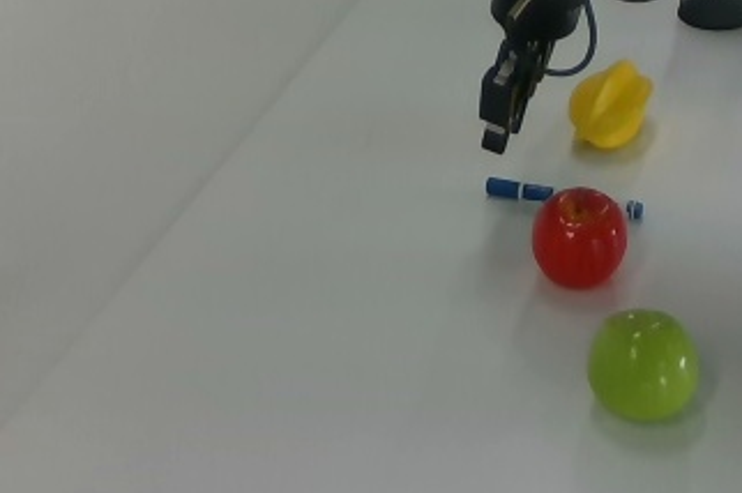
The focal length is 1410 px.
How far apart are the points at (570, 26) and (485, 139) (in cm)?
13.2
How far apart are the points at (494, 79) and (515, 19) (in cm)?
5.1
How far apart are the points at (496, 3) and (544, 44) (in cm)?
6.7
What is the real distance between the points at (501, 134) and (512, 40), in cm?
9.7
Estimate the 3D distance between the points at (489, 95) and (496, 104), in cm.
1.0
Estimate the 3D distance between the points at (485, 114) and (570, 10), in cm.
11.5
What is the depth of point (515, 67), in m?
1.153
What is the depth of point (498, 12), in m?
1.144
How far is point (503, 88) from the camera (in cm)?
113.9
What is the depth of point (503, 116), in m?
1.169
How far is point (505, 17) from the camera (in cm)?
113.9
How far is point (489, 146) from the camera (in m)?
1.221
